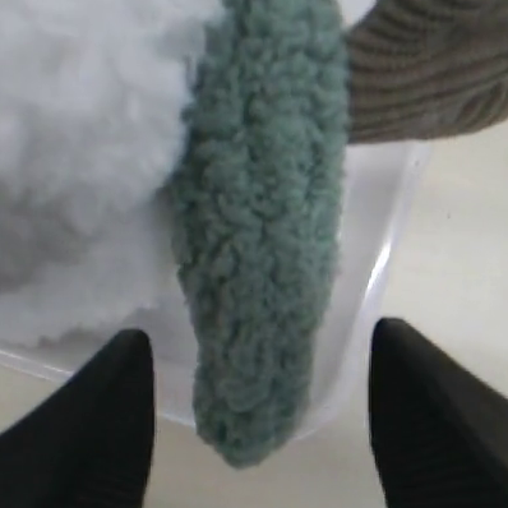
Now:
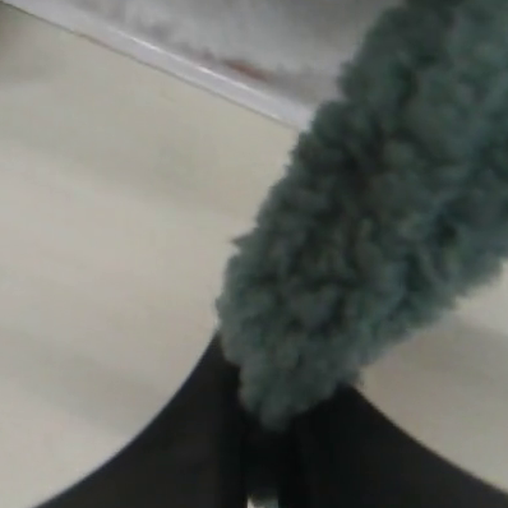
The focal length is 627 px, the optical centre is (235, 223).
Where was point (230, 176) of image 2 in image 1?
out of view
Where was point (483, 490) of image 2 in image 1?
on the gripper
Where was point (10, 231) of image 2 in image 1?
out of view
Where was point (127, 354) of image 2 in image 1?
out of view
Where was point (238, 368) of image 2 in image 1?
on the gripper
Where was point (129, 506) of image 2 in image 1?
on the gripper
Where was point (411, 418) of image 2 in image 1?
out of view
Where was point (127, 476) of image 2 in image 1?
on the gripper
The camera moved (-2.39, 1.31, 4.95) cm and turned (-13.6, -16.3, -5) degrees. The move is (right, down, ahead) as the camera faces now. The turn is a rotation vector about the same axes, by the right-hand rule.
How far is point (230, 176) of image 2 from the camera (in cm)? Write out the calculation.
Same point in image 1: out of view, so can't triangulate
Depth ≈ 18.4 cm
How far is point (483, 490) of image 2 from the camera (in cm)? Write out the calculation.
Same point in image 1: it moves with the camera, so can't triangulate
Depth ≈ 6.3 cm
